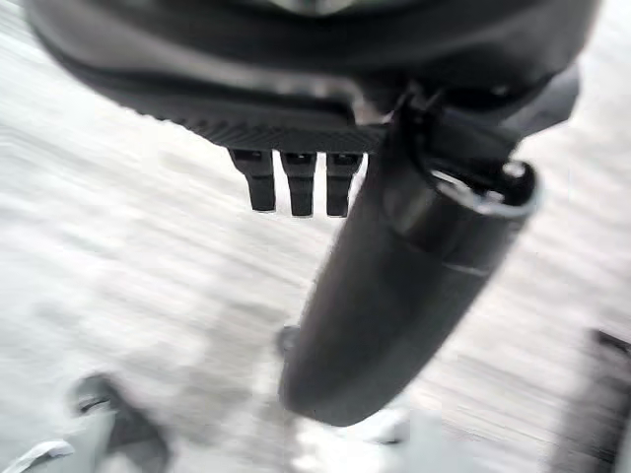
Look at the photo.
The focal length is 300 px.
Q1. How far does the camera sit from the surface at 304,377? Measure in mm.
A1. Roughly 93 millimeters.

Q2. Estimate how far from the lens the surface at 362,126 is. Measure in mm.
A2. About 61 millimeters from the camera.

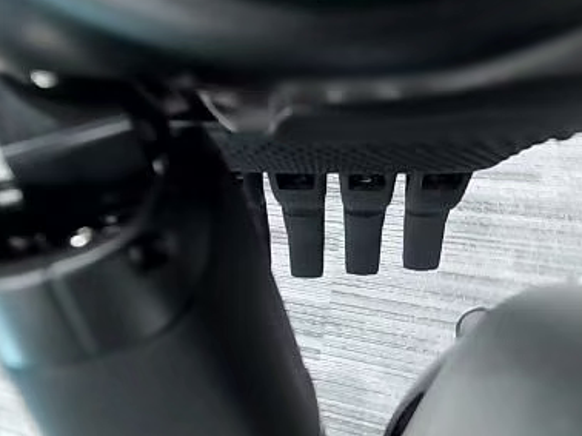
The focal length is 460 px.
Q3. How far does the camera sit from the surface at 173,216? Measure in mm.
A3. Roughly 59 millimeters.

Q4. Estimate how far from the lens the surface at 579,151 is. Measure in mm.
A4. About 533 millimeters from the camera.

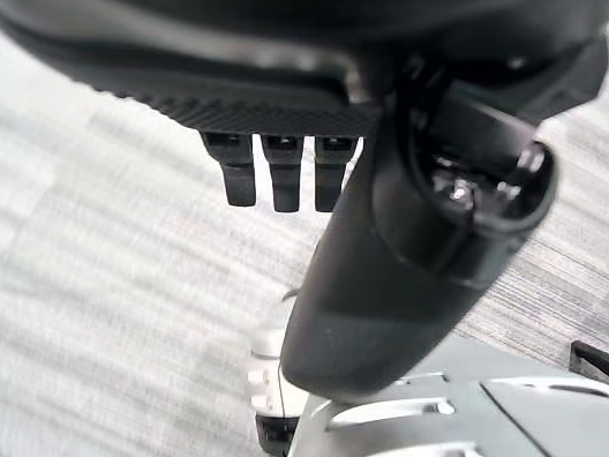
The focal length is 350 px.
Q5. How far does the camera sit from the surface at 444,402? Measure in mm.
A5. Roughly 118 millimeters.

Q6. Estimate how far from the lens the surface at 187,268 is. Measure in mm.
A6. About 567 millimeters from the camera.

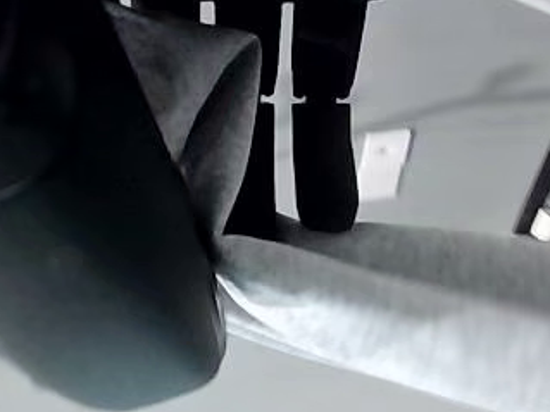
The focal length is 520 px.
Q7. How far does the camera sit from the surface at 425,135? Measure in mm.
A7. Roughly 861 millimeters.

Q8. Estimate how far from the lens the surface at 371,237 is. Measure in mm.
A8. About 131 millimeters from the camera.

